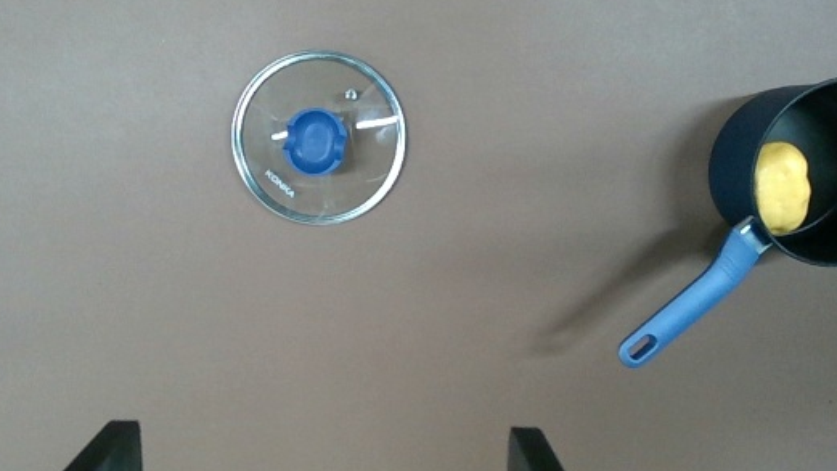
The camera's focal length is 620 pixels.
The lid lies at roughly 57 cm from the camera.
The lid is approximately 17 cm in width.
From one end to the other, the potato is roughly 9 cm.
The distance from the camera to the potato is 59 cm.
Measured point to point, the pot at x=738, y=163 and the lid at x=320, y=139 are 39 cm apart.
